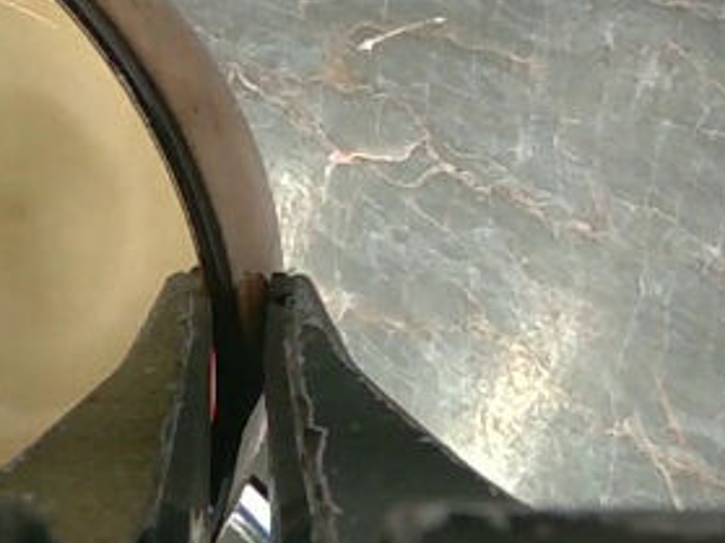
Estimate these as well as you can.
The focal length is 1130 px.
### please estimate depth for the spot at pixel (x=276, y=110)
35.8 centimeters.

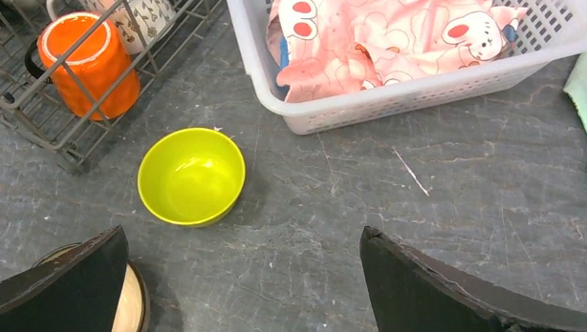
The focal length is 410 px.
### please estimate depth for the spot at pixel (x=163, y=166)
44.9 centimeters.

